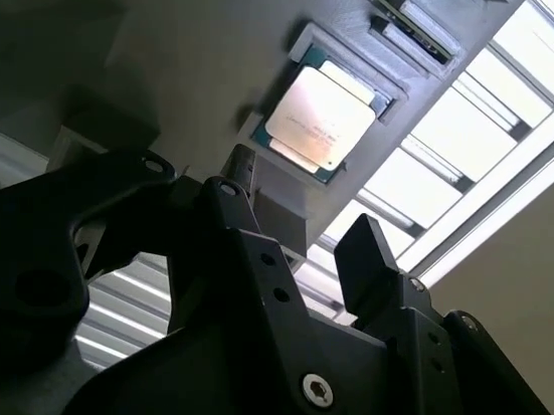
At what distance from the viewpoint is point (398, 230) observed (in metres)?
0.24

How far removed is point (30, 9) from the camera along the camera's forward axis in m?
0.18

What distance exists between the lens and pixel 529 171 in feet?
0.72

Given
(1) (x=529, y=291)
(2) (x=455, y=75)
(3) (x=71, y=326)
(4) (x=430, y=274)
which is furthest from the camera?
(1) (x=529, y=291)

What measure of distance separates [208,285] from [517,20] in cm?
19.0

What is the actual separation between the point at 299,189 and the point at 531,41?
0.14 meters

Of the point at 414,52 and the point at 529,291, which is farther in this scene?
the point at 529,291

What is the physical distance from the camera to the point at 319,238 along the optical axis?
0.820 feet

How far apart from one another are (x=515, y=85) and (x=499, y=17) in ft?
0.13

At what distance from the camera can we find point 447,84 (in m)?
0.19

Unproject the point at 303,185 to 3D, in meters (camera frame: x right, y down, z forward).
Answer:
(0.015, -0.012, 0.221)

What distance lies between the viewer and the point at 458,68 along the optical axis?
0.18 m

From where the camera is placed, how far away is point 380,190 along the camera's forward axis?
0.756ft

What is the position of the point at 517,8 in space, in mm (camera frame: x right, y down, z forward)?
(106, -88, 171)

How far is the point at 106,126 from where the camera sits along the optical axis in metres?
0.19

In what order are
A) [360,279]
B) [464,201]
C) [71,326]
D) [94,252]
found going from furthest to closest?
[464,201] → [360,279] → [94,252] → [71,326]

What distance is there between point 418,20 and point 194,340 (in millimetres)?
147

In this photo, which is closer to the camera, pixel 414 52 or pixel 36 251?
pixel 36 251

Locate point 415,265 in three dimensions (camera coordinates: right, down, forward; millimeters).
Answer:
(92, 39, 261)

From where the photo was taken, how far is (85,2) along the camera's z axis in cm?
18.0

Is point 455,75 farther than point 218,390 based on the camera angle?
Yes

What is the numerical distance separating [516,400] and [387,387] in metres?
0.03

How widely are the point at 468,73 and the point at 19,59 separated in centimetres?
21.9
